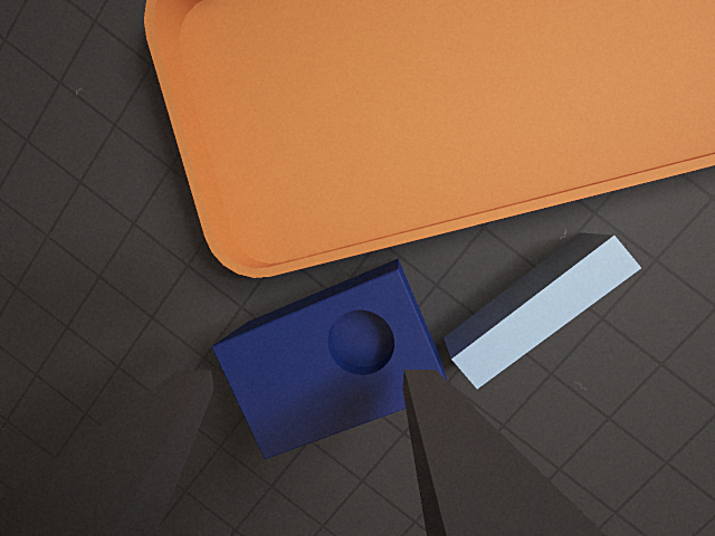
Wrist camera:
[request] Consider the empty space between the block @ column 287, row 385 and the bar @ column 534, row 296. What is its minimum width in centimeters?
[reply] 0.4
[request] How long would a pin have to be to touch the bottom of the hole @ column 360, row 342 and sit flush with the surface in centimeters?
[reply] 0.7
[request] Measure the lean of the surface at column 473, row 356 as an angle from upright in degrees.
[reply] 90
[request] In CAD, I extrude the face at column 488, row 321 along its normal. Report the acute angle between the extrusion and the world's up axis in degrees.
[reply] 90
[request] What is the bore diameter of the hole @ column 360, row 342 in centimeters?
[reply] 2.1
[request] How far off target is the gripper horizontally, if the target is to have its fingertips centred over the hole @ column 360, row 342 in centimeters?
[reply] 1.3
